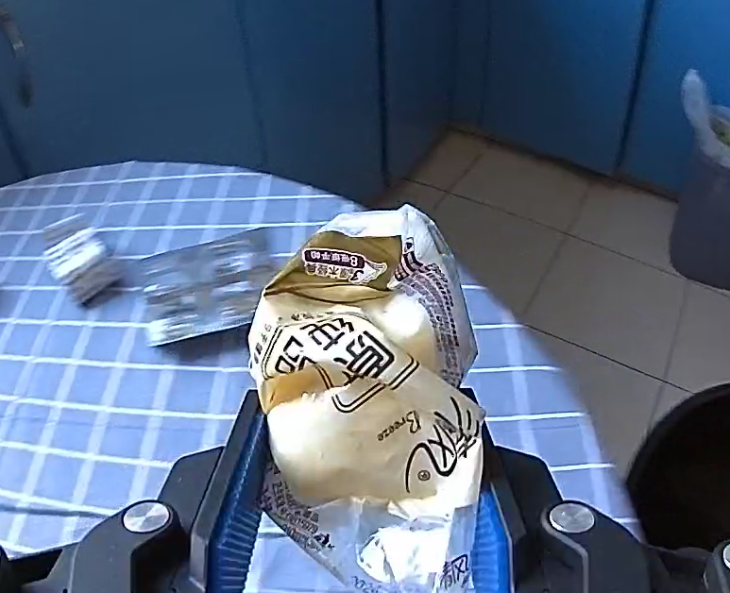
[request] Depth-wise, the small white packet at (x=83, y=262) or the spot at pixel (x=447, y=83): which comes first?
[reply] the small white packet at (x=83, y=262)
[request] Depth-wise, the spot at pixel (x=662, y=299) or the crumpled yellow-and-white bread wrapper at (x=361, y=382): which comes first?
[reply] the crumpled yellow-and-white bread wrapper at (x=361, y=382)
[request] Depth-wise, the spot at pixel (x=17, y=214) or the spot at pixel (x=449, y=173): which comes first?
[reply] the spot at pixel (x=17, y=214)
